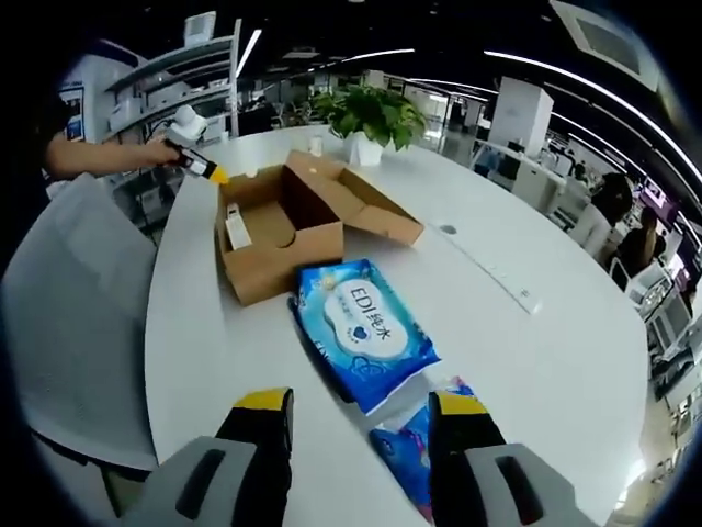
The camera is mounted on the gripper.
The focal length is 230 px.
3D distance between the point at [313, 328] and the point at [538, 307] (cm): 38.2
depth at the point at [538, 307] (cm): 33.0
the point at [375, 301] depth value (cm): 27.0
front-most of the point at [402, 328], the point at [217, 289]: point at [402, 328]
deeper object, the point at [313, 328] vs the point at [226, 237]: point at [226, 237]
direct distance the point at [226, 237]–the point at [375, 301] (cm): 23.7
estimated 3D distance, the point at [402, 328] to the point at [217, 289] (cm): 26.6
